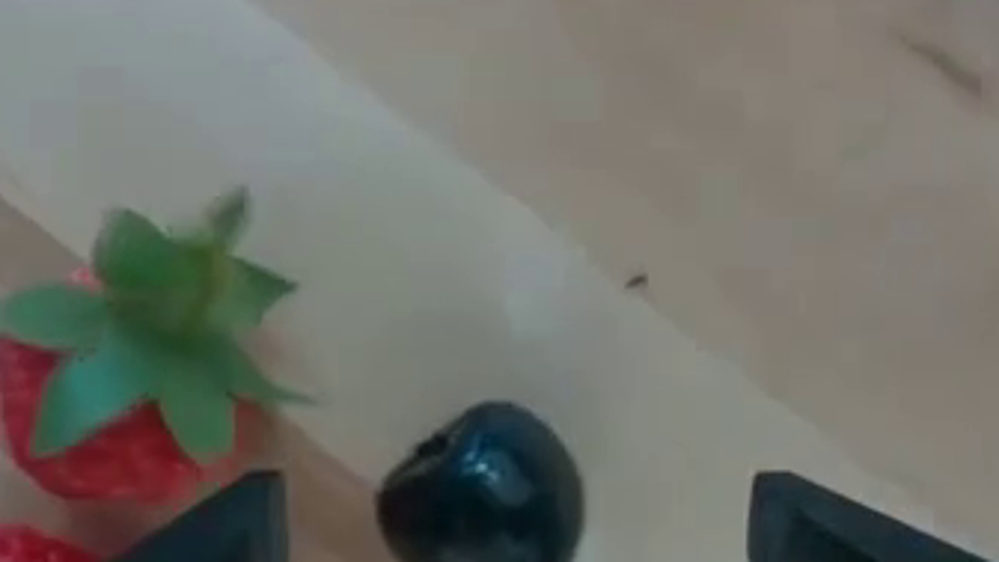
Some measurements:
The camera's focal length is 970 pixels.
With y pointing up, when moving the mouse from the strawberry seen at column 132, row 385 to the small glossy black fruit seen at column 480, row 501, is the vertical offset positive or negative? negative
If the gripper sweeps from the far right of the camera view to the far left, does it pass the strawberry seen at column 132, row 385 before or after passing its current position? after
Coming at the small glossy black fruit seen at column 480, row 501 from the same side as the strawberry seen at column 132, row 385: is that the left or right in the camera image? left
If the photo is rotated 90 degrees clockwise, which ends up farther left: the strawberry seen at column 132, row 385 or the small glossy black fruit seen at column 480, row 501? the small glossy black fruit
